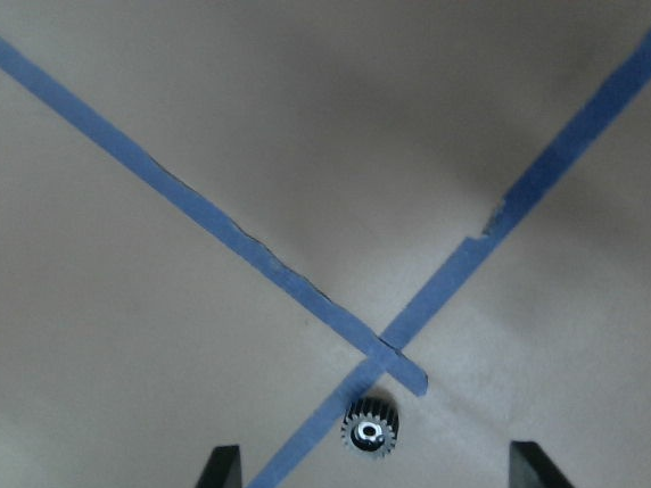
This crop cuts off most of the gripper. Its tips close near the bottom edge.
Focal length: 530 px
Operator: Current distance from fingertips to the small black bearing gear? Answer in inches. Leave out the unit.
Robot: 2.7
